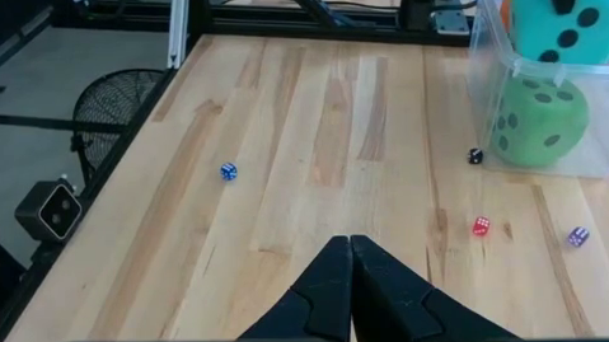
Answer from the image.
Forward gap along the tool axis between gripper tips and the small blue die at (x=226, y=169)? About 35.6 centimeters.
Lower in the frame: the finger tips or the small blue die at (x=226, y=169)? The finger tips are lower in the frame.
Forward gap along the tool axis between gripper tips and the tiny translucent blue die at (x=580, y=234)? About 26.7 centimeters.
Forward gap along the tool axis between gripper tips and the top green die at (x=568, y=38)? About 29.7 centimeters.
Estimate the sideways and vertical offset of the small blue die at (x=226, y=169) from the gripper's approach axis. In the gripper's own frame, pointing the fingers straight at the small blue die at (x=226, y=169) calls for a shift of 11.4 centimeters to the left and 9.3 centimeters down.
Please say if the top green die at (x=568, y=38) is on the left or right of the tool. Right, no doubt.
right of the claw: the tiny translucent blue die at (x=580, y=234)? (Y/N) Y
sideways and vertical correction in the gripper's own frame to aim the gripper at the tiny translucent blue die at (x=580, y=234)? The gripper should go 24.8 centimeters to the right and 13.0 centimeters down.
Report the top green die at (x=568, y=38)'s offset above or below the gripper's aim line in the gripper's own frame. For the arm to point straight at the top green die at (x=568, y=38), its up/down shift in the end effector's frame is 5.1 centimeters up.
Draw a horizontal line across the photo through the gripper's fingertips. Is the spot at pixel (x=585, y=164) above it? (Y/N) Y.
